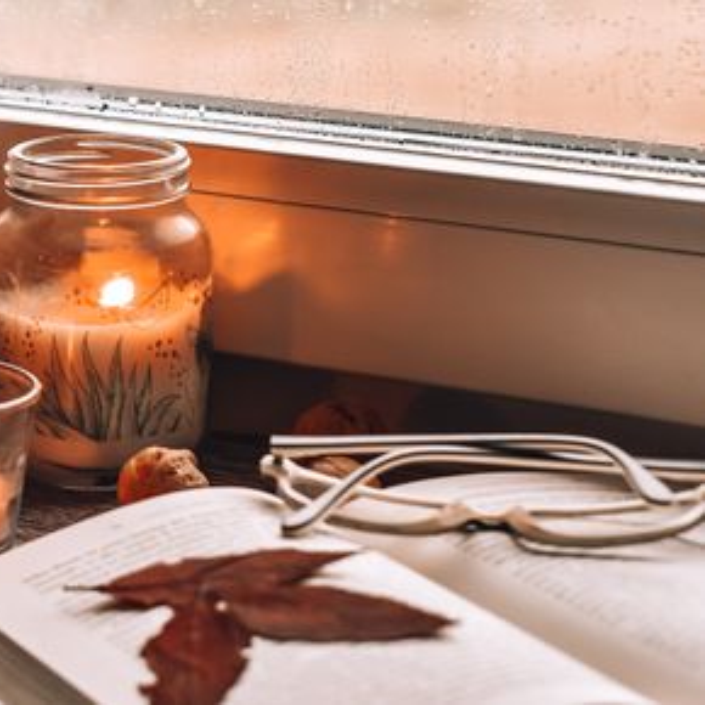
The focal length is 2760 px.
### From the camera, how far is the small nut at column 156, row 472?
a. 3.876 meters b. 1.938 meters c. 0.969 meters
c

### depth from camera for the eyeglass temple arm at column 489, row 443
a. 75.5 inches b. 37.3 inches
b

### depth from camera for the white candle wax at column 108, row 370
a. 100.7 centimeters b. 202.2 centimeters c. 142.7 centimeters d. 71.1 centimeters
a

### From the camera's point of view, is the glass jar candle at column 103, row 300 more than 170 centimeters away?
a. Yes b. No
b

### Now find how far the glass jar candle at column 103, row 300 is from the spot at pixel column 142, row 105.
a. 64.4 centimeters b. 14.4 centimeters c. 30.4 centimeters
b

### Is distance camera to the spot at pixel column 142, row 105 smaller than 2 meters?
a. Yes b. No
a

